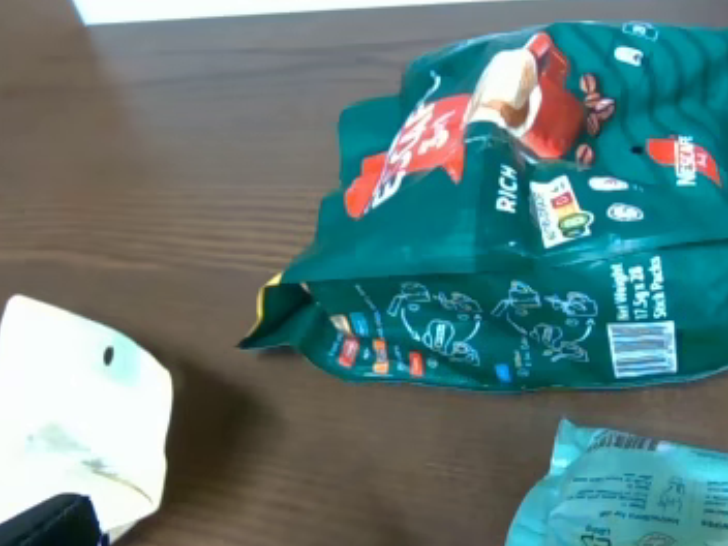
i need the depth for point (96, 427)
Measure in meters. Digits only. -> 0.266
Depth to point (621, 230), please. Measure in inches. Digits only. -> 8.8
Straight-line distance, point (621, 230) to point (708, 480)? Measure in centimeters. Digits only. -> 8.6
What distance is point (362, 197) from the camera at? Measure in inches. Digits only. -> 13.2
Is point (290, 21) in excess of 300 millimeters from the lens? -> yes
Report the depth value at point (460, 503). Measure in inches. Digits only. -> 9.6
